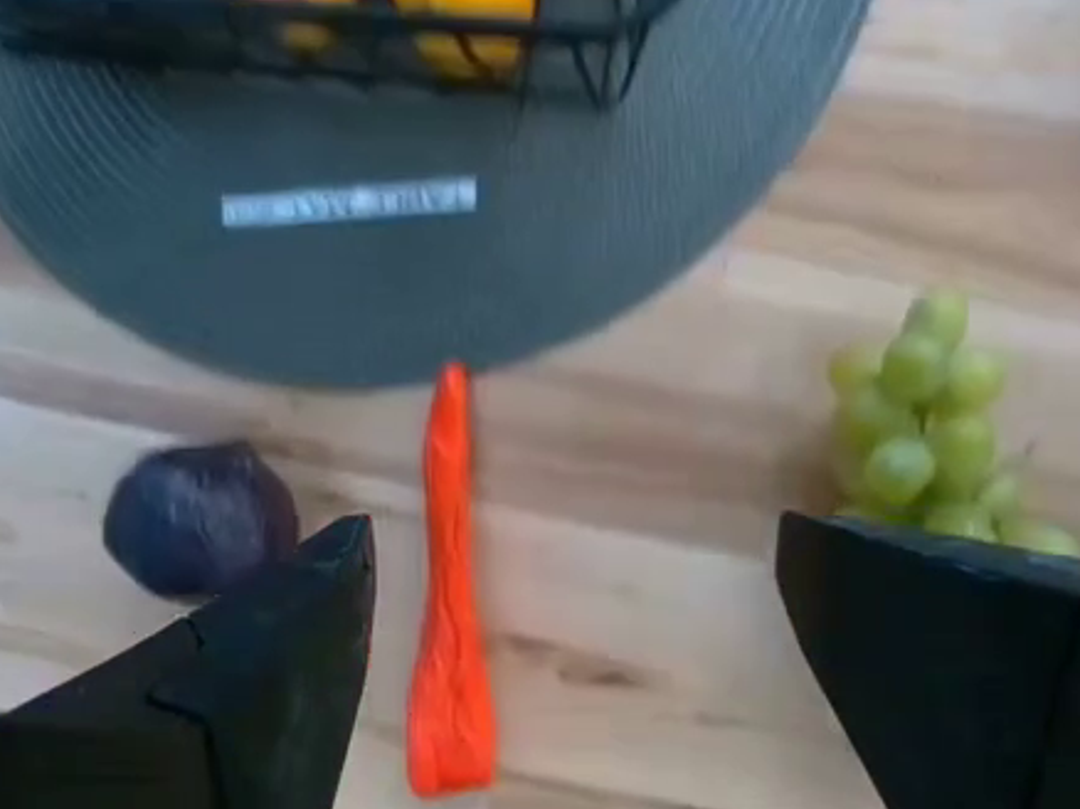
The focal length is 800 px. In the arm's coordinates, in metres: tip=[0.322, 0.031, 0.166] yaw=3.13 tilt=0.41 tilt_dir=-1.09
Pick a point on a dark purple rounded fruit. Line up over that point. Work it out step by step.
Dark purple rounded fruit: pixel (203, 519)
Spot straight below the gripper: (634, 458)
Error right in the picture ≈ -0.134 m
Error up in the picture ≈ -0.018 m
Picture right, in the arm's axes = (cos(yaw), sin(yaw)) = (cos(3.13), sin(3.13)) = (-1.000, 0.012)
Picture up, in the arm's axes = (-sin(yaw), cos(yaw)) = (-0.012, -1.000)
Move = error right × picture right + error up × picture up = -0.134 × (-1.000, 0.012) + (-0.018) × (-0.012, -1.000) = (0.134, 0.016) m
Target = tip + move = (0.322, 0.031) + (0.134, 0.016) = (0.456, 0.047) m
Distance to move = √(0.134² + 0.016²) = 0.135 m
Already lined up (within 0.02 m)? 0.135 ≥ 0.02, so no
